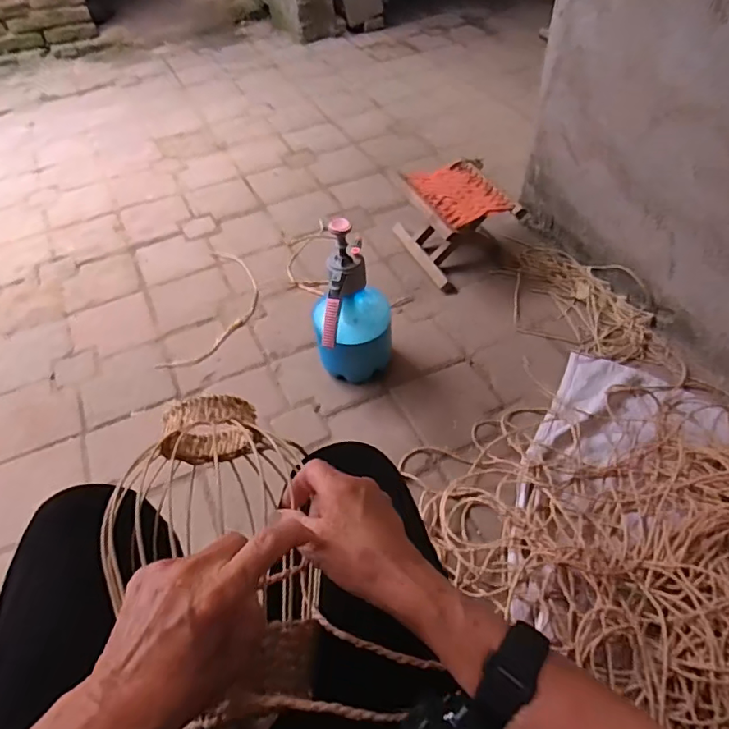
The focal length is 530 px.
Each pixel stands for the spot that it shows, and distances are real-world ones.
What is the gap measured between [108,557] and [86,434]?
79.4 centimetres

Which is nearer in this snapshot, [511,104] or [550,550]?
[550,550]

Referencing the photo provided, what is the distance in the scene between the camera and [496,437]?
1.07m

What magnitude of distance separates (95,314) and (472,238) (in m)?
1.02

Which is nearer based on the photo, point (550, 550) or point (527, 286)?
point (550, 550)

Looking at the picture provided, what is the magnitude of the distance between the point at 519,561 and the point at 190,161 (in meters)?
1.67

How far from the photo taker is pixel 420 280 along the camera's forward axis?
140.8 centimetres

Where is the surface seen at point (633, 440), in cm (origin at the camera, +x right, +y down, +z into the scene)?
(53.6, 15.1, 106.0)

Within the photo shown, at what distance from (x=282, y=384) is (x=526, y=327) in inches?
23.54

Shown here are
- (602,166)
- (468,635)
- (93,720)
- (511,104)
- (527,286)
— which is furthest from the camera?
(511,104)

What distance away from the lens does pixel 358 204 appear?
1.63 m

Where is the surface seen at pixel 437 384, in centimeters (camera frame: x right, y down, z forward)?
(15.8, 4.4, 115.8)

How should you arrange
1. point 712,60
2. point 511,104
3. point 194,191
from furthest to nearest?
point 511,104
point 194,191
point 712,60

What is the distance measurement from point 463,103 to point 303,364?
4.741ft

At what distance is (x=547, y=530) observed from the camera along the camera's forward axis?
90.0 cm

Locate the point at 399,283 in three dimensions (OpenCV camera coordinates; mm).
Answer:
(93, -214, 1409)

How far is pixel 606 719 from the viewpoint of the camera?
27.9 centimetres

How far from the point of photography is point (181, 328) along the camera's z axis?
1316mm

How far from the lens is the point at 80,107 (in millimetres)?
2223

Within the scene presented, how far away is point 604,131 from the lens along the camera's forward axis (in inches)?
46.19

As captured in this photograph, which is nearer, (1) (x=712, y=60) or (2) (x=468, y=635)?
(2) (x=468, y=635)

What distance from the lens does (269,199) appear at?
1715 millimetres

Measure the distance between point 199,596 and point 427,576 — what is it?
0.14 metres
